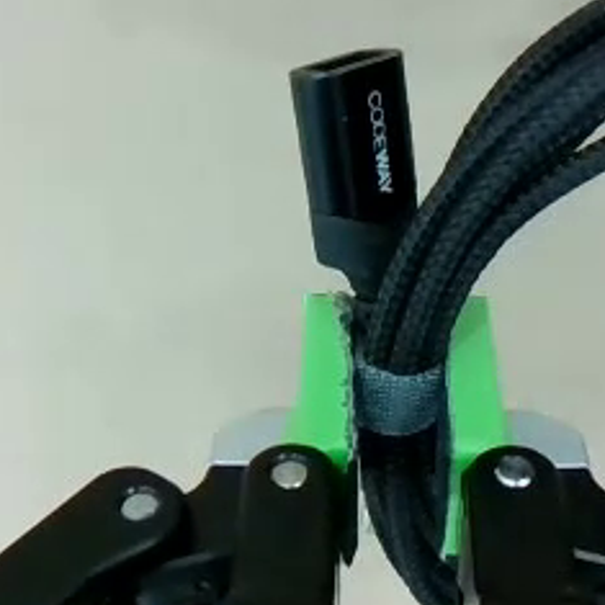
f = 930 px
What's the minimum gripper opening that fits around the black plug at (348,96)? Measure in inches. 0.6 inches, roughly.
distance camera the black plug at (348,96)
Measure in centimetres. Maybe 12.9 centimetres.
